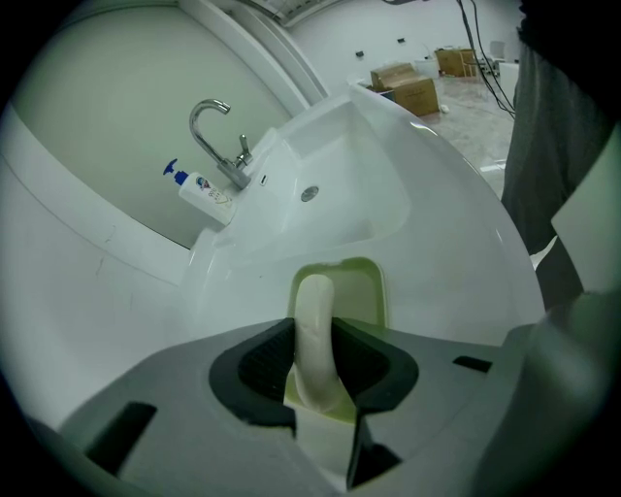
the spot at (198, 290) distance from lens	28.7 cm
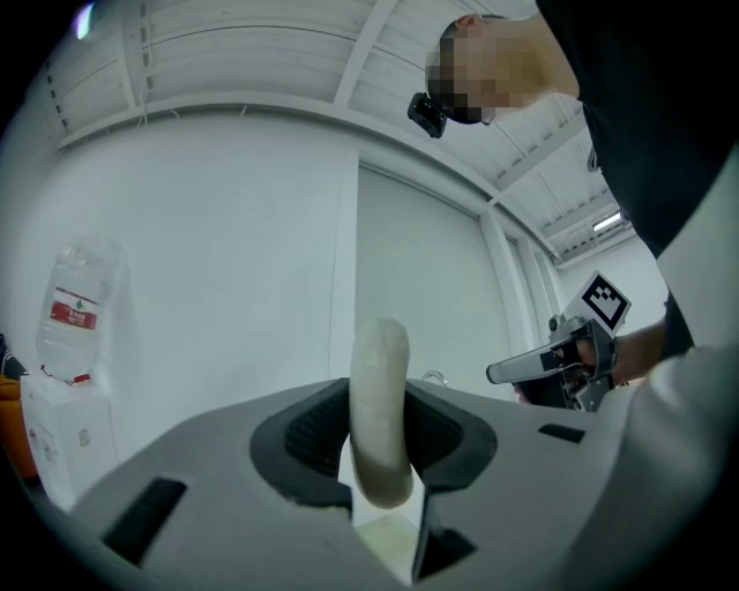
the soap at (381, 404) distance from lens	8.8 cm
